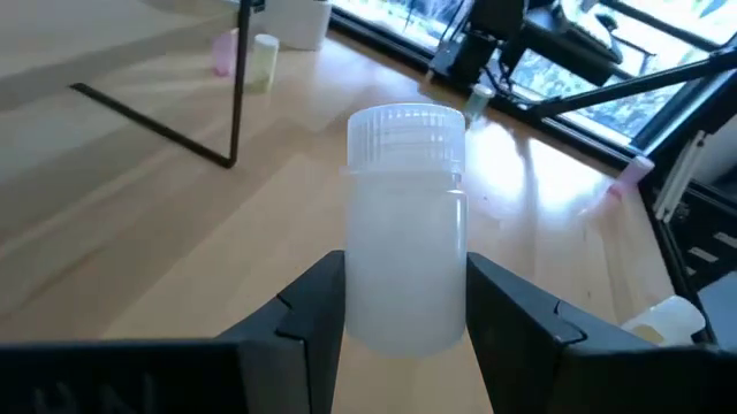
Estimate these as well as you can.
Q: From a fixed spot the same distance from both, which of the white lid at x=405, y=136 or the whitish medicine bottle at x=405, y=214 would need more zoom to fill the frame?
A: The white lid.
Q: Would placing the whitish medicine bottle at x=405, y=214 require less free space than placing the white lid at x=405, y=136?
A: No.
